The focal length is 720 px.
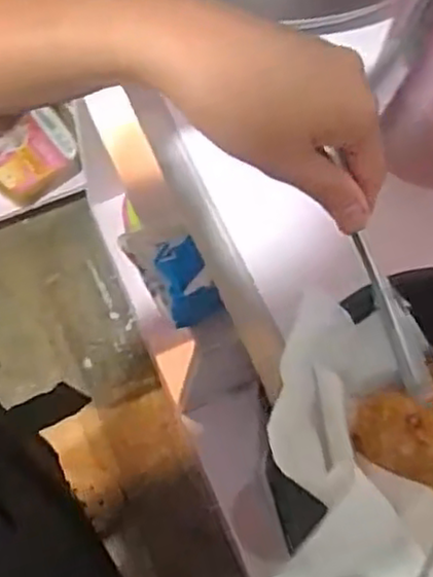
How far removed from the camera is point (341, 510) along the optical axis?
0.307 meters

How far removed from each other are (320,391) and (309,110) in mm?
150

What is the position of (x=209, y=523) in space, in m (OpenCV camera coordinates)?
(-0.013, 0.378, 1.240)

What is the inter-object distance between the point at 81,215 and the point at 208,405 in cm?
42.6

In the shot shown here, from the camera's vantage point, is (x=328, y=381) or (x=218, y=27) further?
(x=328, y=381)

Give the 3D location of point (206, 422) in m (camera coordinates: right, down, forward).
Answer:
(-0.018, 0.223, 1.261)

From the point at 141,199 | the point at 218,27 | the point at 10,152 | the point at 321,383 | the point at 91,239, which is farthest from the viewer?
the point at 91,239

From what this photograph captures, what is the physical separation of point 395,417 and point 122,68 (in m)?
0.220

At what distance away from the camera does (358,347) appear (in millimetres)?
392

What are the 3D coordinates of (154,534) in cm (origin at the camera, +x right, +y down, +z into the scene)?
(-10.2, 39.8, 124.5)

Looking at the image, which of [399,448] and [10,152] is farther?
[10,152]

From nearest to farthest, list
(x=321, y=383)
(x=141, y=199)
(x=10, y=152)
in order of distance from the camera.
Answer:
1. (x=321, y=383)
2. (x=141, y=199)
3. (x=10, y=152)

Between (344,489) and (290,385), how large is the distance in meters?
0.057

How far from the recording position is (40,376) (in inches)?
51.69

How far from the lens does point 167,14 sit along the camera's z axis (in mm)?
270

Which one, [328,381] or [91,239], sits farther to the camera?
[91,239]

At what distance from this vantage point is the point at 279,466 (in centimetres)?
32.7

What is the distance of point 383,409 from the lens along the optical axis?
1.246 feet

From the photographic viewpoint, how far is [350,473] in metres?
0.306

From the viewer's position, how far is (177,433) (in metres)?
1.275

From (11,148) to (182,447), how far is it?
0.587 m

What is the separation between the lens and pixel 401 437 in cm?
37.1

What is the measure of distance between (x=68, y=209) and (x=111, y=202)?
0.321ft
